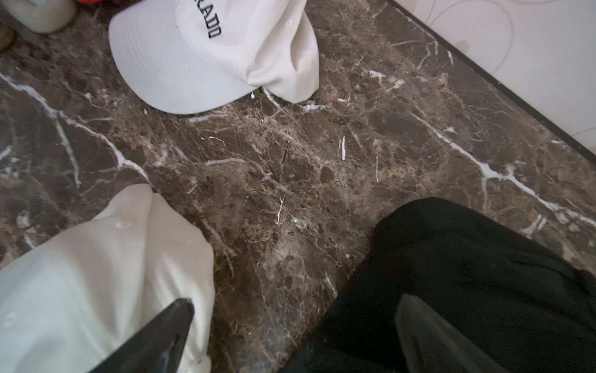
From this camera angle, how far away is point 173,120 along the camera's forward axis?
24.0 cm

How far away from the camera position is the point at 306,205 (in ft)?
0.737

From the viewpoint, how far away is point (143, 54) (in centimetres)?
23.2

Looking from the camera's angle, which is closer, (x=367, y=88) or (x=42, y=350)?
(x=42, y=350)

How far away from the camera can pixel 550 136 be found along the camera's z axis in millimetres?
254

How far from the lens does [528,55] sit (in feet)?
0.859

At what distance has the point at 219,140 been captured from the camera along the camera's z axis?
9.33 inches

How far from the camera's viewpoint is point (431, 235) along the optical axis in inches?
5.99

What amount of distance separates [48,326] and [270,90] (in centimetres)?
23.0

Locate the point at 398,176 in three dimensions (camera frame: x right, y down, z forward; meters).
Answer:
(0.109, -0.011, 0.236)

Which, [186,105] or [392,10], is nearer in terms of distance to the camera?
[186,105]

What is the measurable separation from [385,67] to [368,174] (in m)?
0.132

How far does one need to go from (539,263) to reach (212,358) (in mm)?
255

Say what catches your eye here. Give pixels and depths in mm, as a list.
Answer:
- black fabric cap (472, 261): 133 mm

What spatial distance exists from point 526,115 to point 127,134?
46.0cm

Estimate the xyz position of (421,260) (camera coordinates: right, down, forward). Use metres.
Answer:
(0.082, 0.045, 0.144)

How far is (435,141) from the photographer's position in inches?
9.70

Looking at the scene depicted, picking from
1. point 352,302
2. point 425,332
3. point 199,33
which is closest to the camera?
point 425,332
